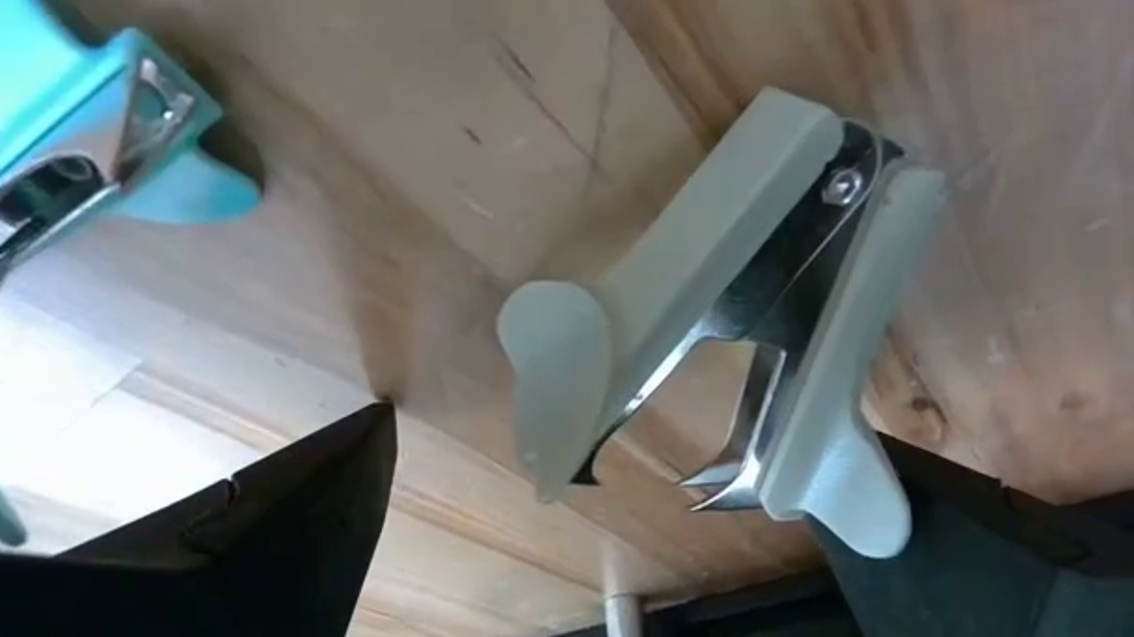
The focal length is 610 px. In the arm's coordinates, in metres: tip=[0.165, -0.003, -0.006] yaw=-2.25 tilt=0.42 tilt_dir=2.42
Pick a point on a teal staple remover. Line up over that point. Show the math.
Teal staple remover: at (54, 138)
Where the gripper would land: (596, 413)
Gap right in the picture ≈ -0.062 m
Gap up in the picture ≈ 0.061 m
Picture right, in the arm's axes = (cos(yaw), sin(yaw)) = (cos(-2.25), sin(-2.25)) = (-0.628, -0.778)
Picture up, in the arm's axes = (-sin(yaw), cos(yaw)) = (0.778, -0.628)
Move = gap right * picture right + gap up * picture up = -0.062 * (-0.628, -0.778) + 0.061 * (0.778, -0.628) = (0.086, 0.010) m
New position = tip + move = (0.165, -0.003) + (0.086, 0.010) = (0.251, 0.007) m
Distance to move = sqrt(0.086^2 + 0.010^2) = 0.087 m
Lined up before moving (within 0.02 m)? 0.087 >= 0.02, so no
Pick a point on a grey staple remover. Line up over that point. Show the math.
Grey staple remover: at (743, 319)
Where the gripper would land: (596, 413)
Gap right in the picture ≈ 0.015 m
Gap up in the picture ≈ 0.040 m
Picture right, in the arm's axes = (cos(yaw), sin(yaw)) = (cos(-2.25), sin(-2.25)) = (-0.628, -0.778)
Picture up, in the arm's axes = (-sin(yaw), cos(yaw)) = (0.778, -0.628)
Move = gap right * picture right + gap up * picture up = 0.015 * (-0.628, -0.778) + 0.040 * (0.778, -0.628) = (0.022, -0.037) m
New position = tip + move = (0.165, -0.003) + (0.022, -0.037) = (0.187, -0.040) m
Distance to move = sqrt(0.022^2 + (-0.037)^2) = 0.043 m
Lined up before moving (within 0.02 m)? 0.043 >= 0.02, so no
